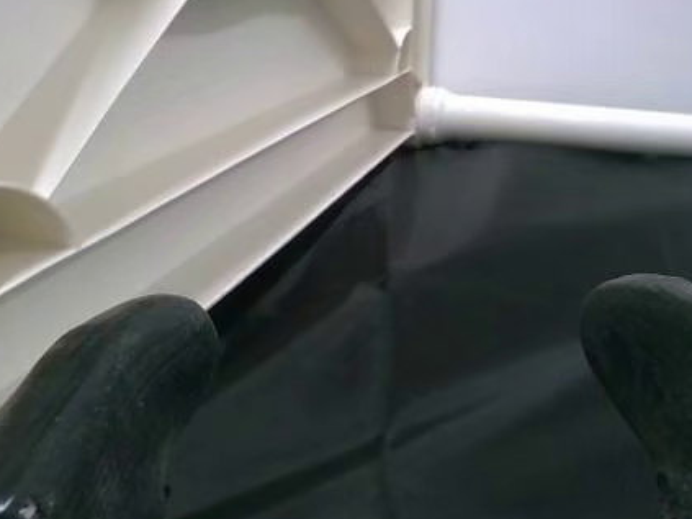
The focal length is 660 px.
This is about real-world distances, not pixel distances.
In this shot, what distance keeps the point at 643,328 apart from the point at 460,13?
19.87 inches

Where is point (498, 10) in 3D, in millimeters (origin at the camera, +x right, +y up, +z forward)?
(125, 205, 538)

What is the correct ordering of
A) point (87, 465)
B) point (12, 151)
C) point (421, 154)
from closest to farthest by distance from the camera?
point (87, 465)
point (12, 151)
point (421, 154)

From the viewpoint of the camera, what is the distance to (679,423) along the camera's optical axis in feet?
0.256

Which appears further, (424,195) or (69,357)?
(424,195)

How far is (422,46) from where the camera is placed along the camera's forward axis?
528mm

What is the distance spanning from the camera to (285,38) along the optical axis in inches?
12.93

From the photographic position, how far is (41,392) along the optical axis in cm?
6.7

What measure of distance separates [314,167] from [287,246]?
84 mm

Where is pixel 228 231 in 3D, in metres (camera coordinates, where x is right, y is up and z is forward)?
(-0.056, 0.013, 0.315)

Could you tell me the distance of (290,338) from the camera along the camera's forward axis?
0.802 ft

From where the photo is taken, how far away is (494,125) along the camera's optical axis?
18.30 inches

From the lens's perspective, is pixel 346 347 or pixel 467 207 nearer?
pixel 346 347

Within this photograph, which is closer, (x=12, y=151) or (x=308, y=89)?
(x=12, y=151)

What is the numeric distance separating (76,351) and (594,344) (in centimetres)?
7.0

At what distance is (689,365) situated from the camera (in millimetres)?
76

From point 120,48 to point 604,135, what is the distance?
0.353m

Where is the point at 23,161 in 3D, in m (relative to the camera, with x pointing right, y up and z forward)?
(-0.086, 0.026, 0.174)

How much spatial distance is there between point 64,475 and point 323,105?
0.328 m

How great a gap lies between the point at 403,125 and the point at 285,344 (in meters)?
0.279

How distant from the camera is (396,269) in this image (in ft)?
1.000

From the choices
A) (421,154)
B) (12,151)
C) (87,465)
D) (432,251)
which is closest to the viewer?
(87,465)

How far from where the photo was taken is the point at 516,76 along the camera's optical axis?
0.555 metres
